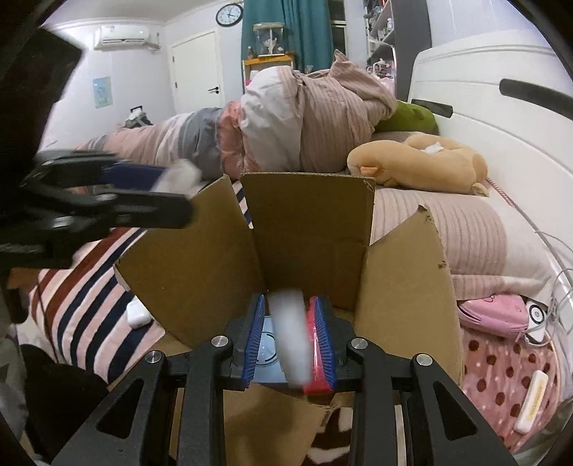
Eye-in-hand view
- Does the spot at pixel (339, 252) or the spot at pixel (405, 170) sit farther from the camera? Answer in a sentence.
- Measured from the camera, the farther of the spot at pixel (339, 252) and the spot at pixel (405, 170) is the spot at pixel (405, 170).
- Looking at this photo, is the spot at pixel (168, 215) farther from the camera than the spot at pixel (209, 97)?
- no
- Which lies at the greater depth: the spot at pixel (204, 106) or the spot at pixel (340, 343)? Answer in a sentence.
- Comparing the spot at pixel (340, 343) and the spot at pixel (204, 106), the more distant object is the spot at pixel (204, 106).
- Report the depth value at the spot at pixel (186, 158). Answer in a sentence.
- Measured from the camera, the spot at pixel (186, 158) is 24.6 inches away.
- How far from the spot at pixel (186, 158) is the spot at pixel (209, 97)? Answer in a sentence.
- The actual distance between the spot at pixel (209, 97) and the spot at pixel (186, 158) is close to 114.3 inches.
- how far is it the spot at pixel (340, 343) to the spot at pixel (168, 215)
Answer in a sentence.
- The distance from the spot at pixel (340, 343) to the spot at pixel (168, 215) is 3.8 inches.
